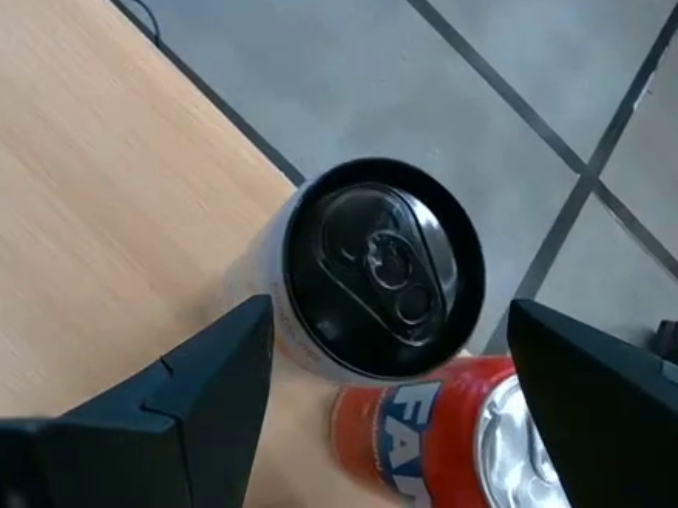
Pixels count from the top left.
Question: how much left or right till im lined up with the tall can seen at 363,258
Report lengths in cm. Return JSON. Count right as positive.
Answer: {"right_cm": -0.9}

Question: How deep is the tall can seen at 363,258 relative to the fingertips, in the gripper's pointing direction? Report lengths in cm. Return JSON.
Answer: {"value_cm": 1.1}

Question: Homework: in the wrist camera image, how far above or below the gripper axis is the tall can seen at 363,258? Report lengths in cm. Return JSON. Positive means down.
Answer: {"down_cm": -0.8}

